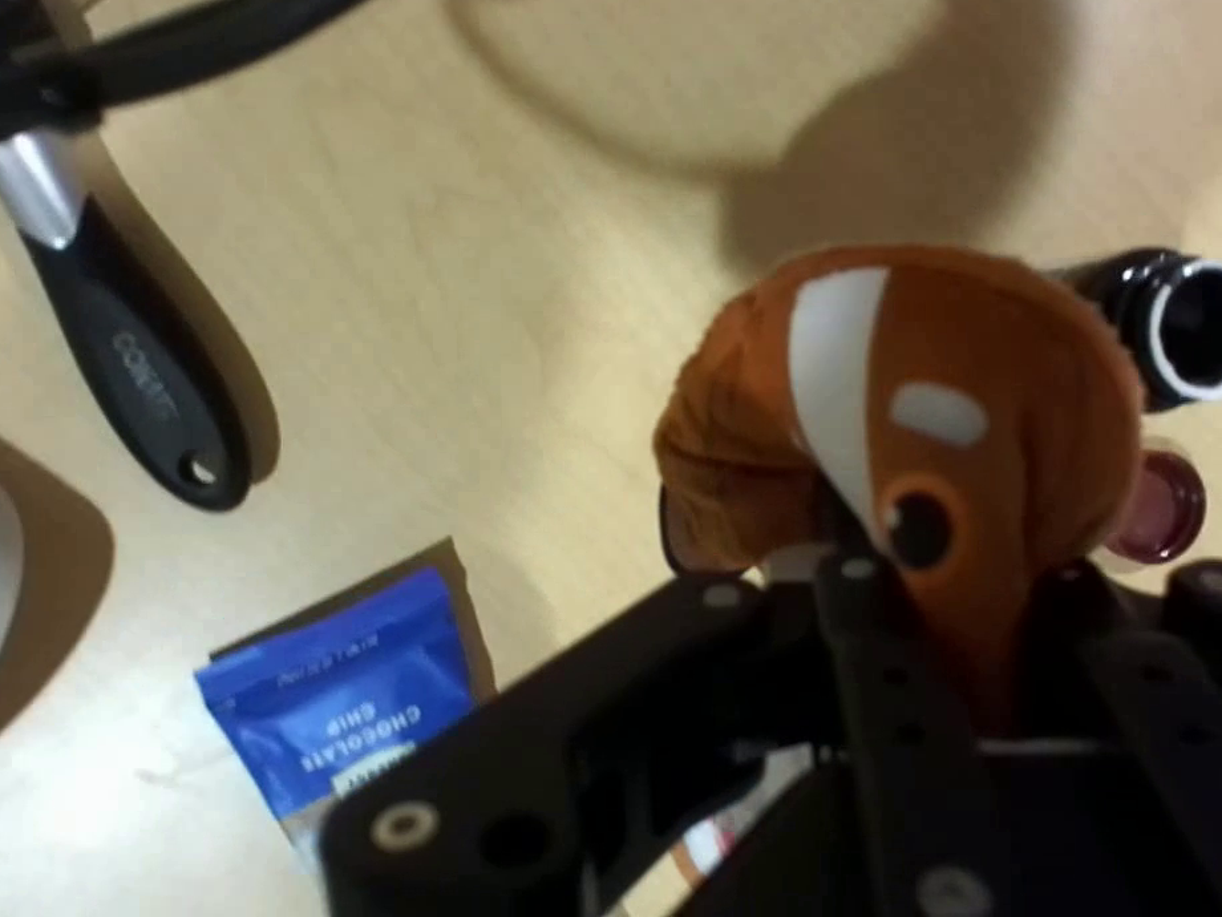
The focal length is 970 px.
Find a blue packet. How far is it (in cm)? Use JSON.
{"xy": [344, 689], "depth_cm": 27.7}
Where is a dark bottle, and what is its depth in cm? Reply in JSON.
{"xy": [1176, 301], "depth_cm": 27.3}
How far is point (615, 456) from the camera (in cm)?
30.8
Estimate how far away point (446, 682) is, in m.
0.28
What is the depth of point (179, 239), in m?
0.28
